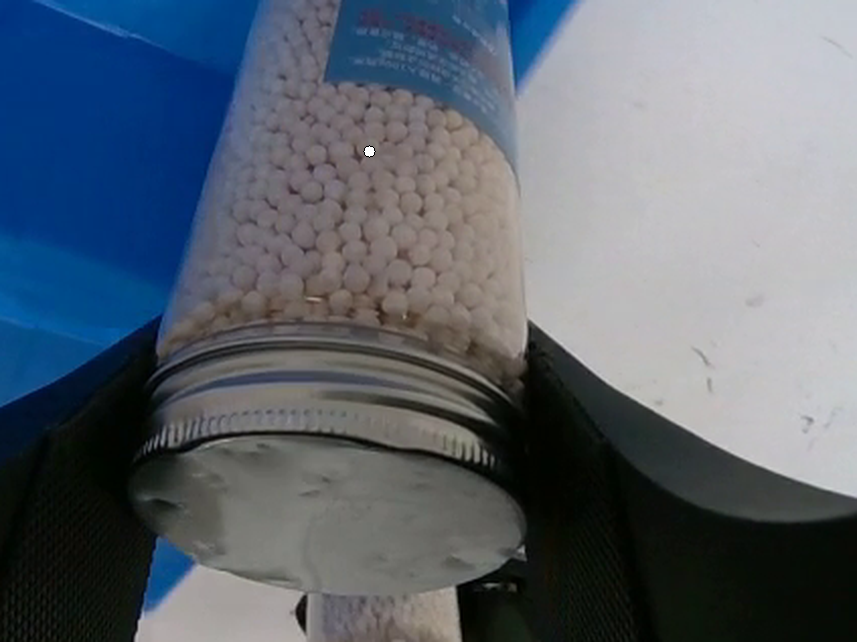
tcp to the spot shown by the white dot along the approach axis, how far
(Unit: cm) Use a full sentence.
Measured along the approach axis, the fingertips are short of the spot shown by the white dot by 1 cm.
